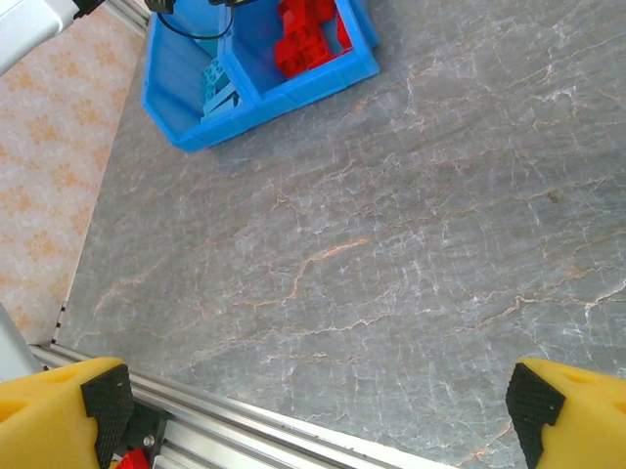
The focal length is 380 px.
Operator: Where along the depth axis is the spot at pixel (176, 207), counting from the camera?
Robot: about 58.9 centimetres
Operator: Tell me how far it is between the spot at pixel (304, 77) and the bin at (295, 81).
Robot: about 1.2 centimetres
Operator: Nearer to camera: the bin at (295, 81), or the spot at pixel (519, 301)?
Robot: the spot at pixel (519, 301)
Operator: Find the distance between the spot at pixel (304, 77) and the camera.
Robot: about 44.0 centimetres
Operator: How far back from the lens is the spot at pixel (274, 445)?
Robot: about 39.8 centimetres
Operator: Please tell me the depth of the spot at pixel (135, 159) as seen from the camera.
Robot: about 69.0 centimetres
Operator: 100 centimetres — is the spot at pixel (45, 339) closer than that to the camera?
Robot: yes
